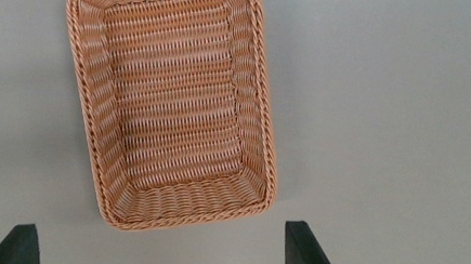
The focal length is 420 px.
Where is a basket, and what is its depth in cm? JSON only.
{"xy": [169, 42], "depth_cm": 58.7}
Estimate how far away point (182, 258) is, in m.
0.653
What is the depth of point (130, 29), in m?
0.583
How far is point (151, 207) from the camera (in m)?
0.608
